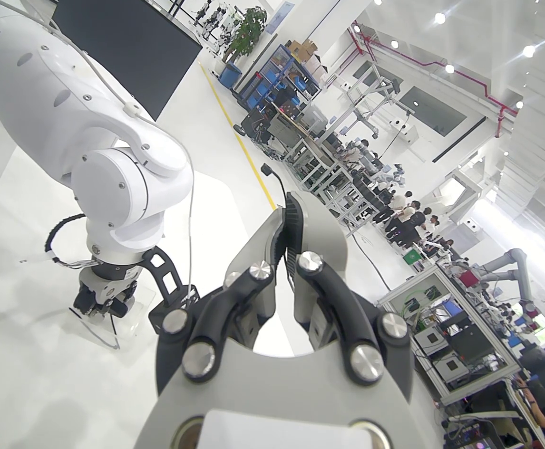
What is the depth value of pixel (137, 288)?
approximately 425 millimetres
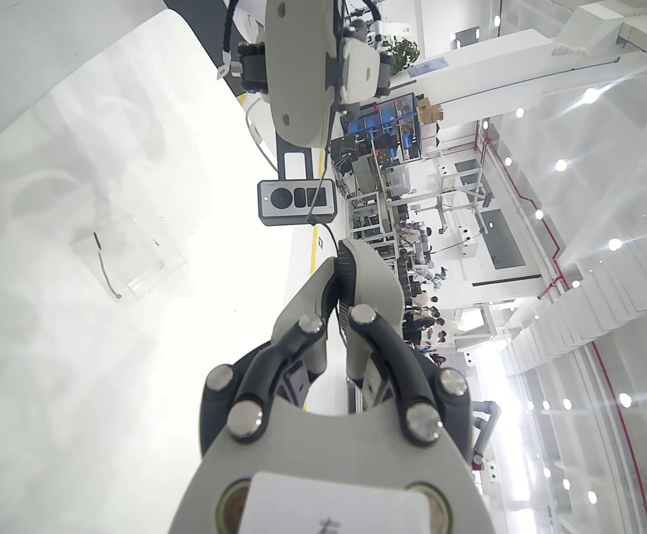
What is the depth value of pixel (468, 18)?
approximately 4803 millimetres
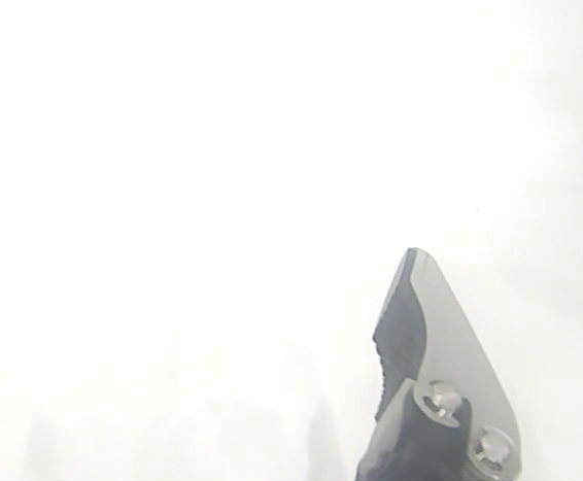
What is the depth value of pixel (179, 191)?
approximately 271 millimetres
